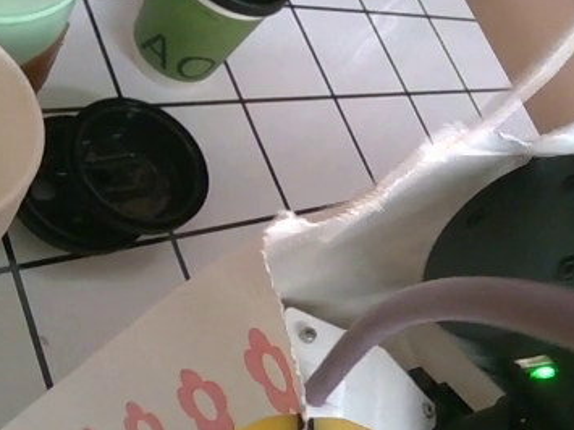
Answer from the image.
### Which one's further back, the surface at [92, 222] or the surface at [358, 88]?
surface at [358, 88]

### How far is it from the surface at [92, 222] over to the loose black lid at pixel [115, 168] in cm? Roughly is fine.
4

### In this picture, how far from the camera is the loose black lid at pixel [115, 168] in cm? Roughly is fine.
39

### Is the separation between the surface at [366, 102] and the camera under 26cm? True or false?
false

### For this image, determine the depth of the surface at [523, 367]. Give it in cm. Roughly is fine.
14

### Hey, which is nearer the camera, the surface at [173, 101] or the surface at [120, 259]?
surface at [120, 259]

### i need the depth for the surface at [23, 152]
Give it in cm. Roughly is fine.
23

